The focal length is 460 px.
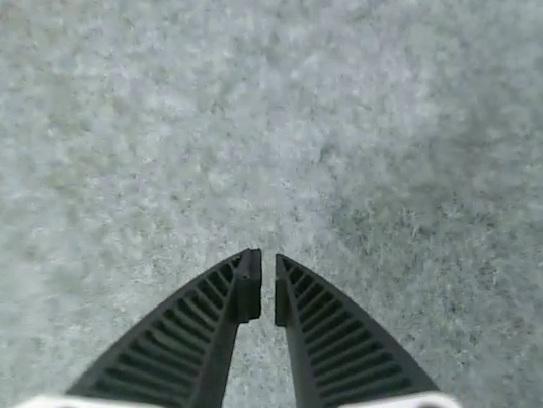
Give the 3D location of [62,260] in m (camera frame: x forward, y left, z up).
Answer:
(0.208, 0.091, -0.025)

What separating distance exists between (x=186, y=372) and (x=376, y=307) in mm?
111

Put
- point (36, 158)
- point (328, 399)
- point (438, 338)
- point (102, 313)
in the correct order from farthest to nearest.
point (36, 158) → point (102, 313) → point (438, 338) → point (328, 399)

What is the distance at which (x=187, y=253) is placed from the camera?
0.200 metres

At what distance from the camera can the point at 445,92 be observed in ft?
0.645

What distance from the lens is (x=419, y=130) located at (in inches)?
7.69

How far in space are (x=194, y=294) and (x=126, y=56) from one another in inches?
6.13

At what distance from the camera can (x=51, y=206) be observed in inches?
8.43

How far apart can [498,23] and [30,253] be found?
23.3 centimetres

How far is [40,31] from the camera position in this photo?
237 mm

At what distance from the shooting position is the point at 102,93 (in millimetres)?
223

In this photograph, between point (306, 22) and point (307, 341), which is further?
point (306, 22)

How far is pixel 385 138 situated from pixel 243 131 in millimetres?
64

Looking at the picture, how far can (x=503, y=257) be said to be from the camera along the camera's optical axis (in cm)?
18.0

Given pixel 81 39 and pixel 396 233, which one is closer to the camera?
pixel 396 233

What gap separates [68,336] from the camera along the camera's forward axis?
20.0cm

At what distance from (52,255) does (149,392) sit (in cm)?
14.7

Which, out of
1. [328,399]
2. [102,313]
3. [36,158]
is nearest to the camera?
[328,399]

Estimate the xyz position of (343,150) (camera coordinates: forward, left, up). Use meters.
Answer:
(0.199, -0.032, 0.023)

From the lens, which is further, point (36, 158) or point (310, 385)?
point (36, 158)

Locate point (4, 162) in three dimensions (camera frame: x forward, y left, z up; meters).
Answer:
(0.223, 0.125, 0.019)

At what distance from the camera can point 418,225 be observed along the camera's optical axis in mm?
187
